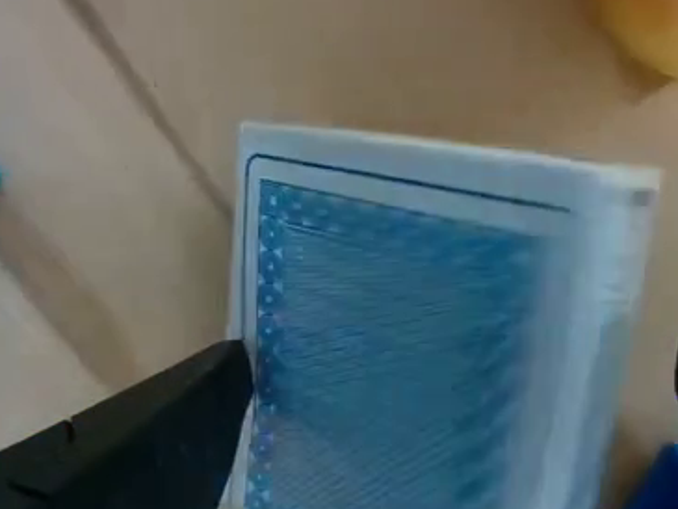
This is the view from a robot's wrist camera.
Is it the case that the point at x=149, y=93 is closer to the camera than the point at x=493, y=426?
No
Judge whether the point at x=166, y=26 lies more than 6 cm away from the camera.
Yes
Please report how much more distance separates the camera from the point at x=608, y=121 than from the point at x=454, y=502. I need it in centimetres.
About 2.2 cm
So how far away from us is the point at x=478, y=459 in this picture? I need it in centimetres.
About 8.4 cm
What is the distance between the point at x=363, y=318 and the point at x=454, y=502, measured point to point? I need it in centimetres.
About 3.1 cm
how far away is the point at x=363, y=318 from the camera in this shot
I need it in centimetres.
About 9.4 cm
